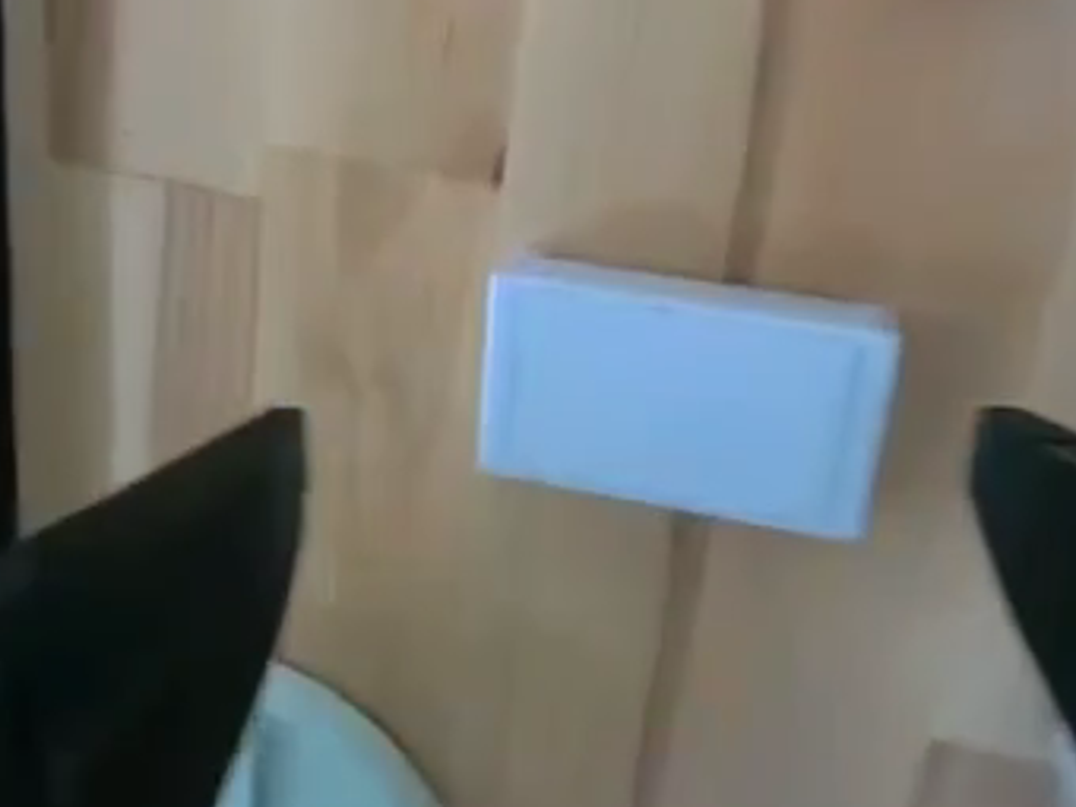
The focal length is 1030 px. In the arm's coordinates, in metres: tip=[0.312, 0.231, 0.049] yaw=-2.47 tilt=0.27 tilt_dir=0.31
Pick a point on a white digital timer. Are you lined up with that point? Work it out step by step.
White digital timer: pixel (694, 403)
Where the gripper would land: (705, 309)
Error right in the picture ≈ -0.001 m
Error up in the picture ≈ -0.016 m
Picture right, in the arm's axes = (cos(yaw), sin(yaw)) = (cos(-2.47), sin(-2.47)) = (-0.783, -0.622)
Picture up, in the arm's axes = (-sin(yaw), cos(yaw)) = (0.622, -0.783)
Move = error right × picture right + error up × picture up = -0.001 × (-0.783, -0.622) + (-0.016) × (0.622, -0.783) = (-0.009, 0.013) m
Goal = tip + move = (0.312, 0.231) + (-0.009, 0.013) = (0.303, 0.244) m
Length of the move = √((-0.009)² + 0.013²) = 0.016 m
Lined up (within 0.02 m)? 0.016 < 0.02, so yes
